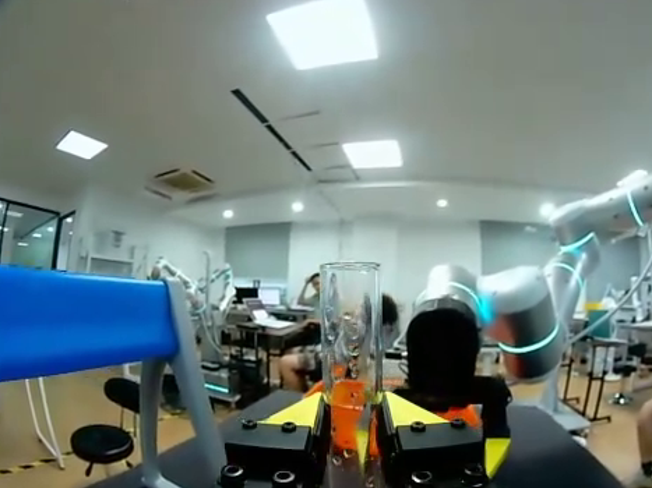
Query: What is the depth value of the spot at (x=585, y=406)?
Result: I'd estimate 1.39 m.
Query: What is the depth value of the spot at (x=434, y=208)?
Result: I'd estimate 4.73 m.
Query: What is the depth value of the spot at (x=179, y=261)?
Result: I'd estimate 5.22 m.
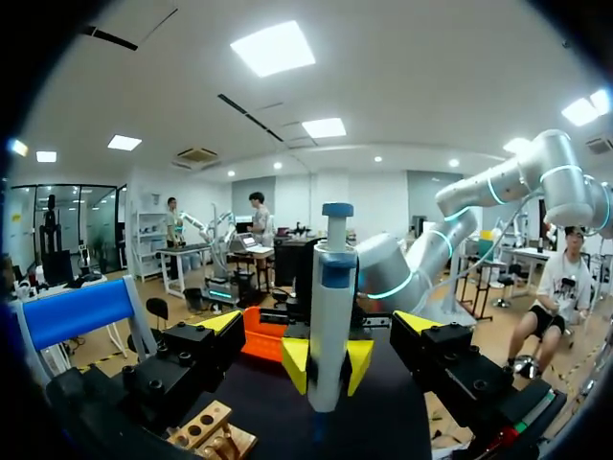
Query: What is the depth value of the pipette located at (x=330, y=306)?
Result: I'd estimate 0.10 m.
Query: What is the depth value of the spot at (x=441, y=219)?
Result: I'd estimate 4.68 m.
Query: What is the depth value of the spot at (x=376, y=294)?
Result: I'd estimate 0.35 m.
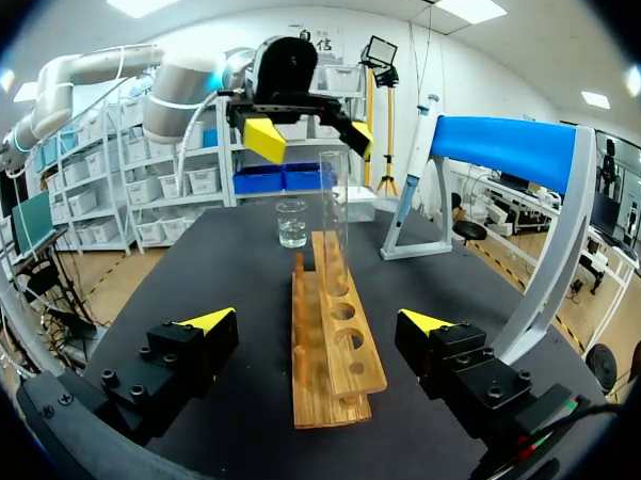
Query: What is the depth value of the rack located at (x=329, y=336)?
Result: I'd estimate 0.16 m.
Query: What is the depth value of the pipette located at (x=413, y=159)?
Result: I'd estimate 0.32 m.
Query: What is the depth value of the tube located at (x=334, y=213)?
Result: I'd estimate 0.17 m.
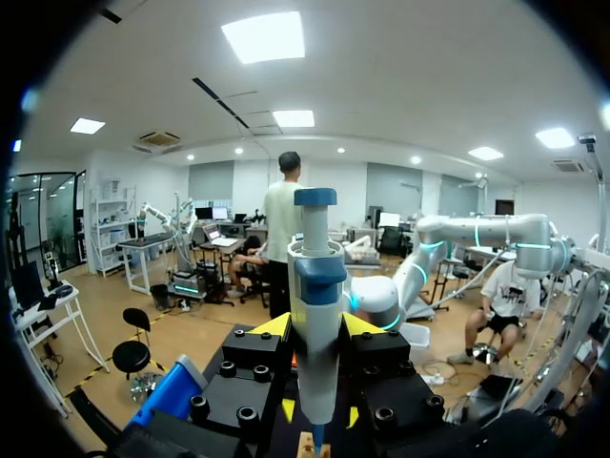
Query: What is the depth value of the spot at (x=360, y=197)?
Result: I'd estimate 5.31 m.
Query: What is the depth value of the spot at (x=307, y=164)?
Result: I'd estimate 5.11 m.
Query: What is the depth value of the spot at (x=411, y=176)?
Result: I'd estimate 5.17 m.
